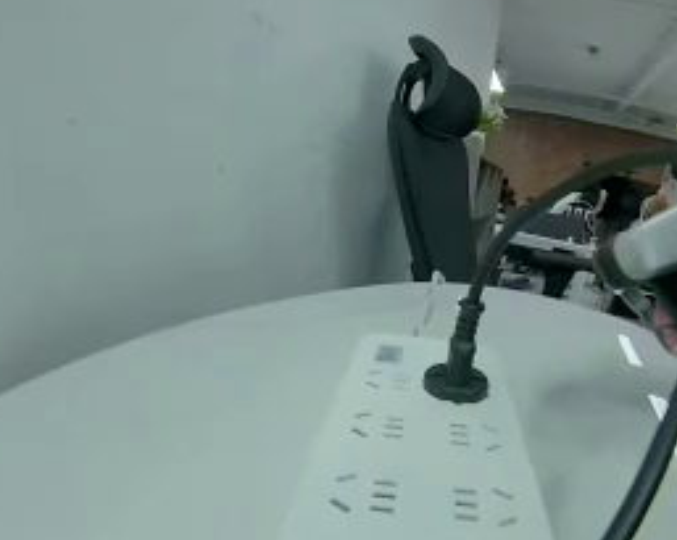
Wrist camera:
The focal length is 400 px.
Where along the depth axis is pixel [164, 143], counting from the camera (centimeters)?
42.6cm, roughly.
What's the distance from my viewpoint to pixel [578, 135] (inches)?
179.6in.
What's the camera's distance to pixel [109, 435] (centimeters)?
The depth is 21.4cm.
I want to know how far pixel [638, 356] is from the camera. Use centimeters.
Its depth is about 33.2cm.
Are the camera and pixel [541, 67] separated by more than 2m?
Yep
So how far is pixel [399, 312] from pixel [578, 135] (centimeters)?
roughly 531.4cm
